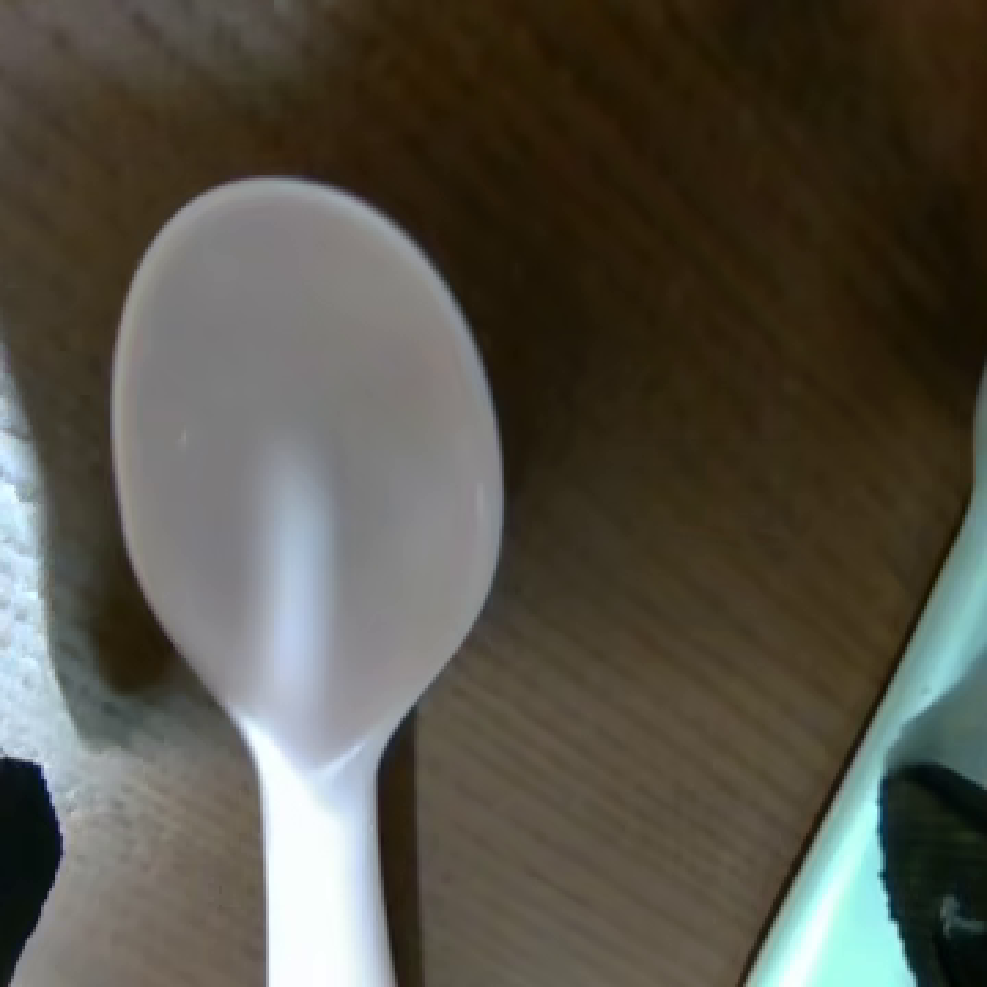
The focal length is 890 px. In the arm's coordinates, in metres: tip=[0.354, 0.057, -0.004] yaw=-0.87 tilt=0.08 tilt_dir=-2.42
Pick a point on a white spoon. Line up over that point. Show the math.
White spoon: at (305, 429)
Spot straight below the gripper: (449, 745)
Offset right in the image: about -0.013 m
Offset up in the image: about 0.041 m
Image right, in the arm's axes = (cos(yaw), sin(yaw)) = (cos(-0.87), sin(-0.87)) = (0.645, -0.764)
Image up, in the arm's axes = (-sin(yaw), cos(yaw)) = (0.764, 0.645)
Move = offset right * image right + offset up * image up = -0.013 * (0.645, -0.764) + 0.041 * (0.764, 0.645) = (0.023, 0.036) m
Target = tip + move = (0.354, 0.057) + (0.023, 0.036) = (0.377, 0.093) m
Distance to move = sqrt(0.023^2 + 0.036^2) = 0.043 m
Lined up before moving (within 0.02 m)? 0.043 >= 0.02, so no
